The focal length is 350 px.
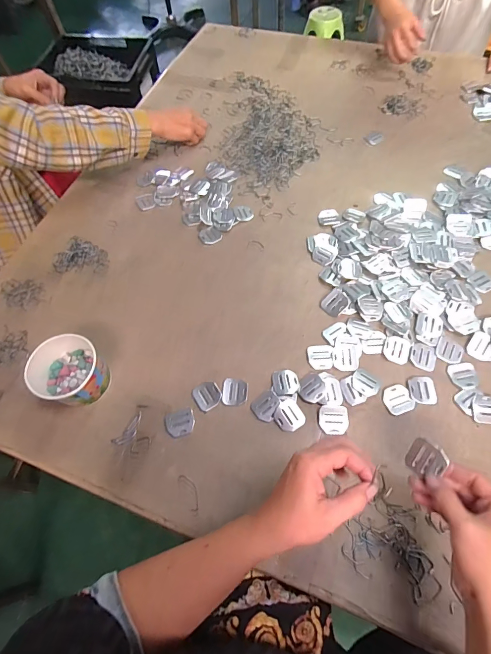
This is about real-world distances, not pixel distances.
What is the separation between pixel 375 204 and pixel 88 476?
2.206 ft

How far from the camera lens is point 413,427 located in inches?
18.73

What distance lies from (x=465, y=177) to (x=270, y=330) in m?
0.51

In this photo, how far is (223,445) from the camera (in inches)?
19.07

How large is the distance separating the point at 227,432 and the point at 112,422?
0.17m

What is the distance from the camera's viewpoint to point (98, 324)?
0.57 metres

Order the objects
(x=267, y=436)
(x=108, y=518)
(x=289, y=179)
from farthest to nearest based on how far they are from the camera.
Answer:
(x=108, y=518) > (x=289, y=179) > (x=267, y=436)

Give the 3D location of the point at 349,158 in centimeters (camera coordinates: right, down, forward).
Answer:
(22.3, -36.2, 74.5)

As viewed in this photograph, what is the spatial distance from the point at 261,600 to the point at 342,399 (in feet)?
0.90

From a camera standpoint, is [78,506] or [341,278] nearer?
[341,278]

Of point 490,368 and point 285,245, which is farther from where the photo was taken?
point 285,245

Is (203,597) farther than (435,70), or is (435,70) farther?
(435,70)

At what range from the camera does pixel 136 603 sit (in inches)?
12.51

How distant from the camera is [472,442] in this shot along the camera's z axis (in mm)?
463

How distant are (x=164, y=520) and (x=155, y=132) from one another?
69.9 centimetres

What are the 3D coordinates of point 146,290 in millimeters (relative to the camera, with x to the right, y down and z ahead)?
(-172, -63, 603)

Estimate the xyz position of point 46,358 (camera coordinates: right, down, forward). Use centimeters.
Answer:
(-28.4, 4.6, 49.7)

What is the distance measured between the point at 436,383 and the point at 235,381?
292mm

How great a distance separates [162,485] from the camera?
0.46 m

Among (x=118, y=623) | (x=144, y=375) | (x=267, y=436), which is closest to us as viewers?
(x=118, y=623)

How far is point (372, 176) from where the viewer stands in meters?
0.71

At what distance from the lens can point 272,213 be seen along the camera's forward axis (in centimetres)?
68.0

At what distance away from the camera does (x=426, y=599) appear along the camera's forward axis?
39.1 centimetres
